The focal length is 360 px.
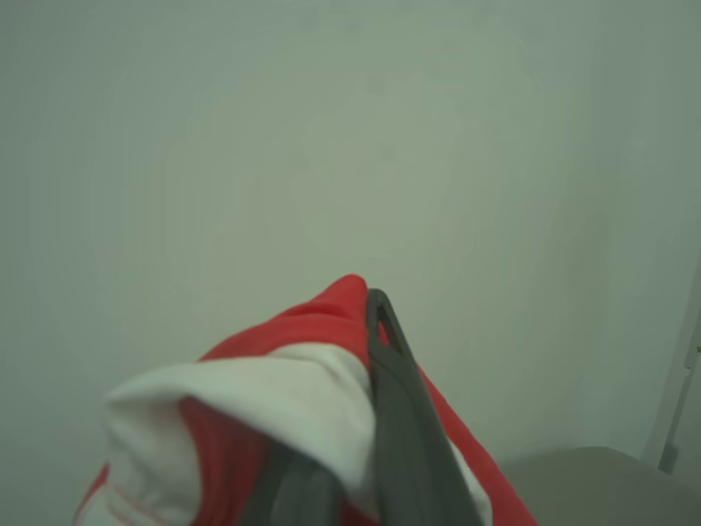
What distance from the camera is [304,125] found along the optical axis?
0.39m

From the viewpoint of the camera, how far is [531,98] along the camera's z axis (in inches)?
17.69

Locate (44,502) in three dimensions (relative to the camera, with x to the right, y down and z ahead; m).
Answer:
(-0.330, 0.256, 0.371)

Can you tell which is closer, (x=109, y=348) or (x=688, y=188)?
(x=109, y=348)

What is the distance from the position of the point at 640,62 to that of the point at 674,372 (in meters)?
0.66

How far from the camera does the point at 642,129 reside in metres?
0.49

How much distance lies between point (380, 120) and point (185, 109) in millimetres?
196

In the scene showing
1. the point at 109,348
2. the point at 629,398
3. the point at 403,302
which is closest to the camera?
the point at 109,348

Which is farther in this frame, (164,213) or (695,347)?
(695,347)

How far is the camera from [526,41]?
43.4cm

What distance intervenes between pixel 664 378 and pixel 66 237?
1070 millimetres

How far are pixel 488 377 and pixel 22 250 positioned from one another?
561 mm

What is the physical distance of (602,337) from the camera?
0.59m

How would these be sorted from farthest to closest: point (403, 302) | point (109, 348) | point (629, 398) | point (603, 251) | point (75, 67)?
point (629, 398) > point (603, 251) > point (403, 302) > point (109, 348) > point (75, 67)

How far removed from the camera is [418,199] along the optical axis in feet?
1.45

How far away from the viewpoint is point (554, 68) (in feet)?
1.47

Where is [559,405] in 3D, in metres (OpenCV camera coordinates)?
(0.377, 0.255, 0.602)

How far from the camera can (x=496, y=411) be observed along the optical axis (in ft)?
1.73

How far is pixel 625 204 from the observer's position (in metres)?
0.51

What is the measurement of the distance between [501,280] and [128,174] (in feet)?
1.47

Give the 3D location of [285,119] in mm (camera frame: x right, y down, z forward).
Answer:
(-65, -146, 384)

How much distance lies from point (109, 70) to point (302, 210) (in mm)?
206

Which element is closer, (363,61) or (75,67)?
(75,67)
